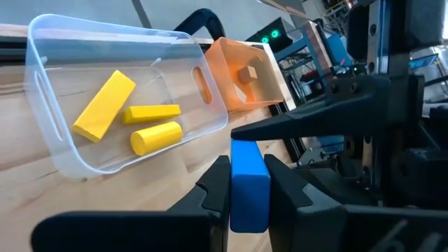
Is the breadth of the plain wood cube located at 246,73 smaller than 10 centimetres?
yes
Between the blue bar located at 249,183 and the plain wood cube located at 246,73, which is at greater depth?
the plain wood cube
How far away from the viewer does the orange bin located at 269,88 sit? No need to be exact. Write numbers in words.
fifty-four centimetres
